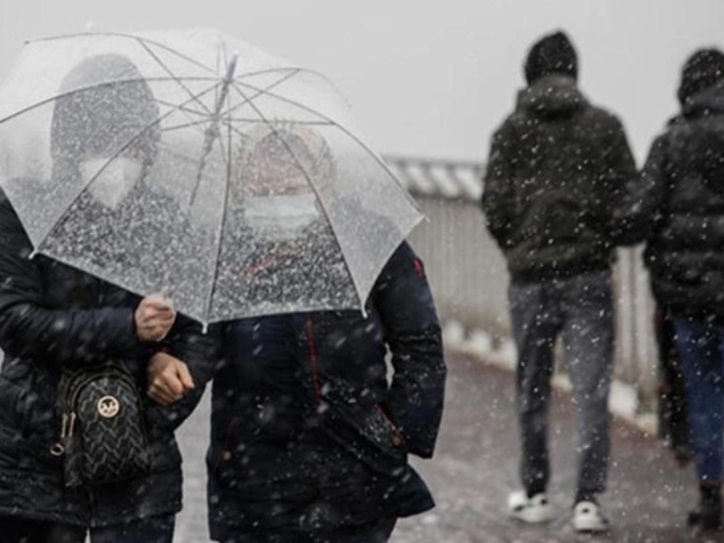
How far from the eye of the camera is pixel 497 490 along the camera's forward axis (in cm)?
1392

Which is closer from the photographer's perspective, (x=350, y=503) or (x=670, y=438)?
(x=350, y=503)

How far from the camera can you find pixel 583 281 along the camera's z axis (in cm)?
1220

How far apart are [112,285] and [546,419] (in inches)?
204

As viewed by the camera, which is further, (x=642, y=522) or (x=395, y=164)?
(x=395, y=164)

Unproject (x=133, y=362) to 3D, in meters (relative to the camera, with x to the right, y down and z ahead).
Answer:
(-0.55, 0.22, 7.53)

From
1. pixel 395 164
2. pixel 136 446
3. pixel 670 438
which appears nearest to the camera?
pixel 136 446

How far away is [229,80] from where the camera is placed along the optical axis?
7464 mm

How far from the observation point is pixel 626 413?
1698 centimetres

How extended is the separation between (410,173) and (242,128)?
22.7 m

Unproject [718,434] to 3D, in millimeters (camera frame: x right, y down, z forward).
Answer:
(1398, 640, 12301)

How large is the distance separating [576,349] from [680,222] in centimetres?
67

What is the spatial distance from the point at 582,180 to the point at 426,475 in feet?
8.79

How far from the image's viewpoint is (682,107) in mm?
12088

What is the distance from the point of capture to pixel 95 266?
24.1ft

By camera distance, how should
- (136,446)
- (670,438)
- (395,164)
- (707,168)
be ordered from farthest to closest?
(395,164) > (670,438) > (707,168) > (136,446)

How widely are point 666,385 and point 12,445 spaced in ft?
22.3

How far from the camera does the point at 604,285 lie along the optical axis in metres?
12.3

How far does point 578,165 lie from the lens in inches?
482

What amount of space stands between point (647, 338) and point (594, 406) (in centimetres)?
466

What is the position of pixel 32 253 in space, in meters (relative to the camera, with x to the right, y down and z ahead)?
(-0.77, -0.04, 7.31)

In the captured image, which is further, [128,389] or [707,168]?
[707,168]

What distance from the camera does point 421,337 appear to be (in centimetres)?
758
